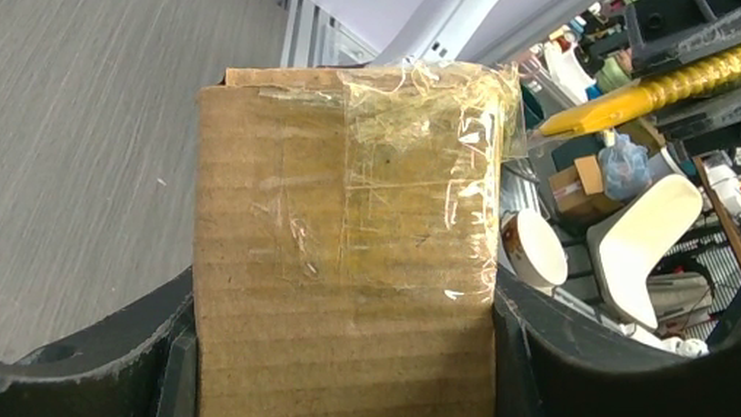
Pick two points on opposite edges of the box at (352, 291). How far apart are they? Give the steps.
Physical size ≈ 5.0 cm
Opposite edges: (196, 291), (492, 291)
Size in pixels = 492 - 196 = 296 px
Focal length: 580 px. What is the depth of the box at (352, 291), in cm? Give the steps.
Distance from the camera = focal length * physical size / size in pixels = 580 * 5.0 / 296 = 9.8 cm
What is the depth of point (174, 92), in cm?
56.7
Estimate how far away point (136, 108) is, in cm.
52.3
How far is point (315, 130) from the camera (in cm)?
9.8
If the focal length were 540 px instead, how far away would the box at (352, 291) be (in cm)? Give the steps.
Distance from the camera = focal length * physical size / size in pixels = 540 * 5.0 / 296 = 9.1 cm
